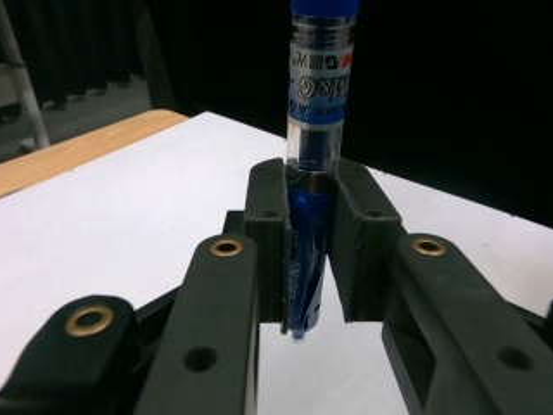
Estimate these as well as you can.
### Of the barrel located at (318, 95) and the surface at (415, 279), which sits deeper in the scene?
barrel located at (318, 95)

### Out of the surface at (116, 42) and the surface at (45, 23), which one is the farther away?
surface at (116, 42)

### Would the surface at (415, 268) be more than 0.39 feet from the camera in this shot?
no

